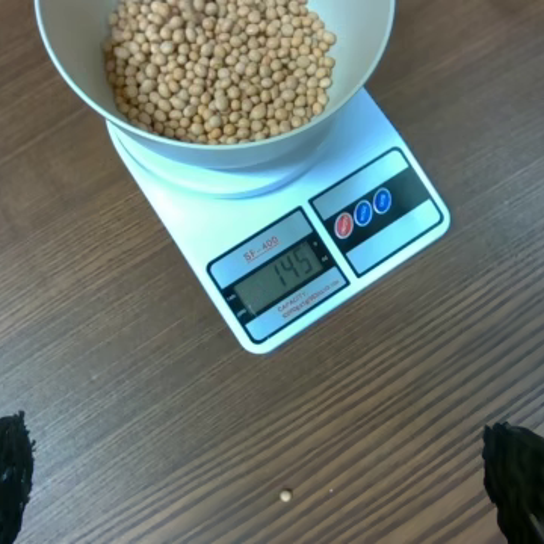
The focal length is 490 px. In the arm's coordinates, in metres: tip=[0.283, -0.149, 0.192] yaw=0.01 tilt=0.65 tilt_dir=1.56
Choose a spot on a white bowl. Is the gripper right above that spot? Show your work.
White bowl: at (73, 35)
Spot straight below the gripper: (260, 394)
Error right in the image ≈ -0.094 m
Error up in the image ≈ 0.172 m
Image right, in the arm's axes = (cos(yaw), sin(yaw)) = (cos(0.01), sin(0.01)) = (1.000, 0.010)
Image up, in the arm's axes = (-sin(yaw), cos(yaw)) = (-0.010, 1.000)
Move = error right * image right + error up * image up = -0.094 * (1.000, 0.010) + 0.172 * (-0.010, 1.000) = (-0.096, 0.171) m
Target = tip + move = (0.283, -0.149) + (-0.096, 0.171) = (0.187, 0.022) m
Length of the move = sqrt((-0.096)^2 + 0.171^2) = 0.196 m
Lined up (within 0.02 m)? 0.196 >= 0.02, so no
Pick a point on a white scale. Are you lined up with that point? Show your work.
White scale: at (290, 247)
Spot straight below the gripper: (260, 394)
Error right in the image ≈ 0.017 m
Error up in the image ≈ 0.086 m
Image right, in the arm's axes = (cos(yaw), sin(yaw)) = (cos(0.01), sin(0.01)) = (1.000, 0.010)
Image up, in the arm's axes = (-sin(yaw), cos(yaw)) = (-0.010, 1.000)
Move = error right * image right + error up * image up = 0.017 * (1.000, 0.010) + 0.086 * (-0.010, 1.000) = (0.016, 0.086) m
Target = tip + move = (0.283, -0.149) + (0.016, 0.086) = (0.299, -0.063) m
Length of the move = sqrt(0.016^2 + 0.086^2) = 0.087 m
Lined up (within 0.02 m)? 0.087 >= 0.02, so no
